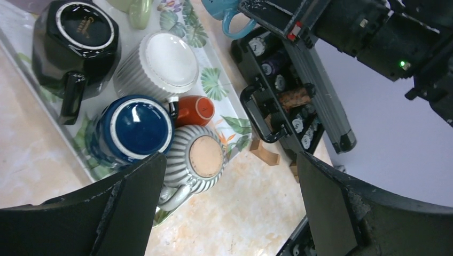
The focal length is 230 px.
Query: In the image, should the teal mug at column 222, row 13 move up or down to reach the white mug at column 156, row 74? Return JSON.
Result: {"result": "down"}
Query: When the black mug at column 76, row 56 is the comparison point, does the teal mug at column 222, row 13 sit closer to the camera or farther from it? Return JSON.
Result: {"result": "farther"}
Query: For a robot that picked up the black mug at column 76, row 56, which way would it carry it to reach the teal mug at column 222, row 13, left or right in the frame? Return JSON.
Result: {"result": "right"}
